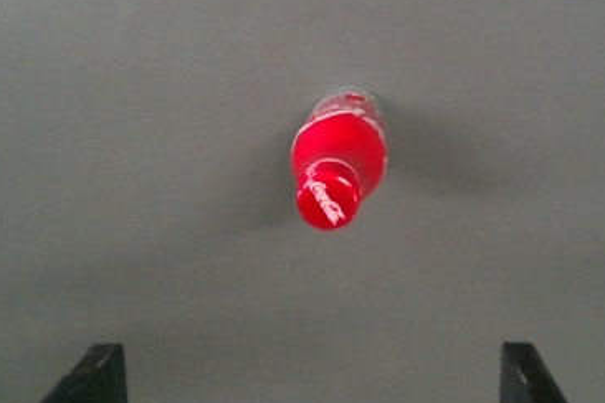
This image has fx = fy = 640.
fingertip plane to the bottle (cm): 17
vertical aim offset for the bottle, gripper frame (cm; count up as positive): +3
